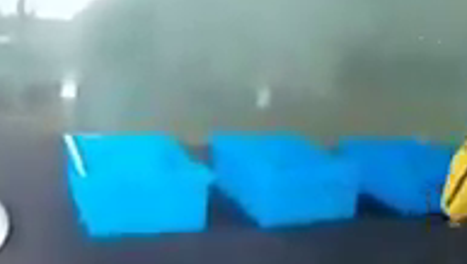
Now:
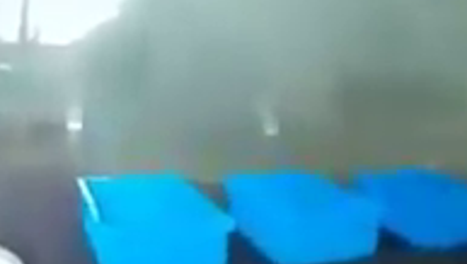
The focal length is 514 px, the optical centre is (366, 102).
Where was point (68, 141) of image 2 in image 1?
[62, 108]
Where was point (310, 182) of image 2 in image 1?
[297, 148]
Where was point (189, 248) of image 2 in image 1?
[171, 203]
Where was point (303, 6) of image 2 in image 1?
out of view
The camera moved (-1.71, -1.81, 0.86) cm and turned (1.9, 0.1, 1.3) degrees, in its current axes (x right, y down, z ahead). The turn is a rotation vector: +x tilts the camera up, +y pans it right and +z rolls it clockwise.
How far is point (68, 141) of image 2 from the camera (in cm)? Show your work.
Same point in image 1: (62, 108)
Lens distortion: too large to triangulate
Depth ≈ 64.1 cm
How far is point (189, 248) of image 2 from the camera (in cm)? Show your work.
Same point in image 1: (171, 203)
Lens distortion: too large to triangulate
Depth ≈ 40.6 cm
